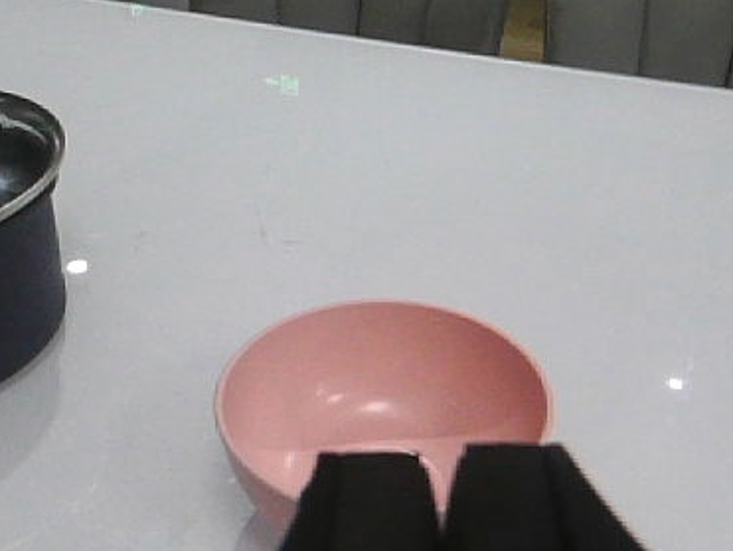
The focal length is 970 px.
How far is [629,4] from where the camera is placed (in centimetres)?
122.0

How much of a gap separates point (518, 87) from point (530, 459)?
2.541 ft

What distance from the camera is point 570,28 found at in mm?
1210

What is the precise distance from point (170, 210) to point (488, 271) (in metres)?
0.21

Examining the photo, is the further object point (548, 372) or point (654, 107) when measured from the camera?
point (654, 107)

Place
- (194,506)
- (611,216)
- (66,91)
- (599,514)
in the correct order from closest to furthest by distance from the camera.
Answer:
(599,514) < (194,506) < (611,216) < (66,91)

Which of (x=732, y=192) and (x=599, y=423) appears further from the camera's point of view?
(x=732, y=192)

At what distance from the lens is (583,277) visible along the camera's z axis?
582mm

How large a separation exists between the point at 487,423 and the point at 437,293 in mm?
142

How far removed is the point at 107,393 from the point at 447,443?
169 mm

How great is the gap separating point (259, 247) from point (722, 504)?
308 mm

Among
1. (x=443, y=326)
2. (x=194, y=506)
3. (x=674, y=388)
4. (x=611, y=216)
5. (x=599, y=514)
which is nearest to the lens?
(x=599, y=514)

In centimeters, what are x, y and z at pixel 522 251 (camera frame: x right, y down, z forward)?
(9.8, -1.5, 60.6)

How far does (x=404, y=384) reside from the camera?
44.9 cm

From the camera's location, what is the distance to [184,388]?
1.592 ft

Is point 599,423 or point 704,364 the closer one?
point 599,423

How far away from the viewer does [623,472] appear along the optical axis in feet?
1.44

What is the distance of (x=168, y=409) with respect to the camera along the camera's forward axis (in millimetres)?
471

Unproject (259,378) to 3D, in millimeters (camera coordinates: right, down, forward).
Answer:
(-45, 44, 417)

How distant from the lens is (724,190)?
0.69m

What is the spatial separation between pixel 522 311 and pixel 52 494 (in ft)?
0.87

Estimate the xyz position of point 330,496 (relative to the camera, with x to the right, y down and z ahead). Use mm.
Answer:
(-4, 23, 102)

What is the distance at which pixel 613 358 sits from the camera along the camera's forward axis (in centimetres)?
51.3
